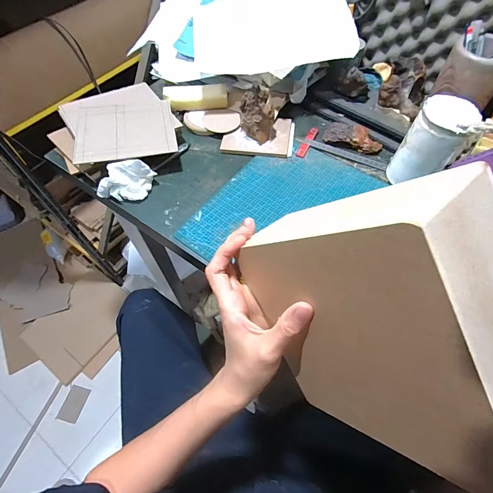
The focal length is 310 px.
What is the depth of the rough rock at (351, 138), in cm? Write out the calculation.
Opposite edges: (324, 129), (382, 145)
Physical size ≈ 11.2 cm
Apparent size = √((382 − 324)² + (145 − 129)²) = 60 px
Depth = focal length × physical size / apparent size = 310 × 11.2 / 60 = 57.9 cm
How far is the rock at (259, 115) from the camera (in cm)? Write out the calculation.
Opposite edges: (257, 85), (260, 145)
Physical size ≈ 10.6 cm
Apparent size = √((260 − 257)² + (145 − 85)²) = 60 px
Depth = focal length × physical size / apparent size = 310 × 10.6 / 60 = 54.8 cm
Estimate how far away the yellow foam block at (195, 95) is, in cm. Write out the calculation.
Opposite edges: (163, 98), (228, 95)
Physical size ≈ 12.8 cm
Apparent size = √((228 − 163)² + (98 − 95)²) = 65 px
Depth = focal length × physical size / apparent size = 310 × 12.8 / 65 = 61.0 cm
